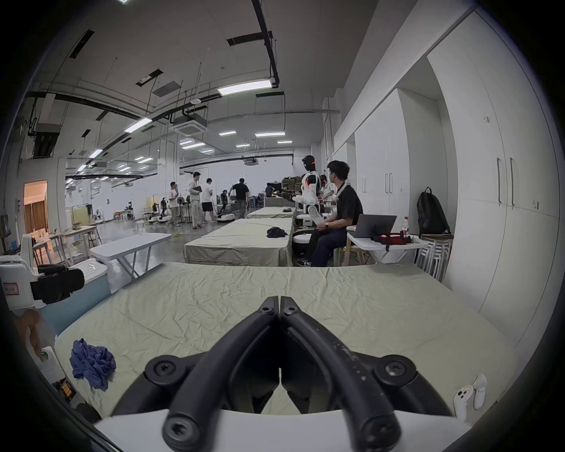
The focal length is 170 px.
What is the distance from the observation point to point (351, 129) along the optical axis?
3.099m

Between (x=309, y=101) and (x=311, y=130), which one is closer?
(x=309, y=101)

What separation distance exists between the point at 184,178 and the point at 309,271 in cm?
789.1

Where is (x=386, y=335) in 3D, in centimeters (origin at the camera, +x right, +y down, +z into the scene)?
(38.8, 40.8, 46.1)

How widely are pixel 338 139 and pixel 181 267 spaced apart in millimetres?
5139

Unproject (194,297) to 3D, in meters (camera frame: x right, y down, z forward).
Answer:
(-0.454, 0.364, 0.732)

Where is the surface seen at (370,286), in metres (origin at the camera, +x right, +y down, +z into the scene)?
(0.484, 0.334, 0.810)

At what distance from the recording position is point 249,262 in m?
1.579

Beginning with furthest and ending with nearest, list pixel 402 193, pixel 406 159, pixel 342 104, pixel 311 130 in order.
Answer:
pixel 311 130, pixel 342 104, pixel 402 193, pixel 406 159

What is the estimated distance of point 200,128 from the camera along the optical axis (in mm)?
4264

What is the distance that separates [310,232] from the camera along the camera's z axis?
263.5cm

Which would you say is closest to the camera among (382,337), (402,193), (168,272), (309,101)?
(382,337)

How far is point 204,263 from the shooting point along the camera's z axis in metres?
1.620

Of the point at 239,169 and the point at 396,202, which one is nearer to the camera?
the point at 396,202

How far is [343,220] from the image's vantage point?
5.236ft

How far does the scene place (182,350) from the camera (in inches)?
15.97

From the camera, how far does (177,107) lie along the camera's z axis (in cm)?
320.2

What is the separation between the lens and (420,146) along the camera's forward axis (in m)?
1.311

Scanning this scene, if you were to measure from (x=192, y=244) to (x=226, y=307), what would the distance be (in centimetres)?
123.2

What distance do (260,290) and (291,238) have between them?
135.9 cm

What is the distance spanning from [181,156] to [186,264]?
27.595 feet

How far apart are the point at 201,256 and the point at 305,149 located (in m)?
7.148

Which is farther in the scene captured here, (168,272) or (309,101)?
(309,101)
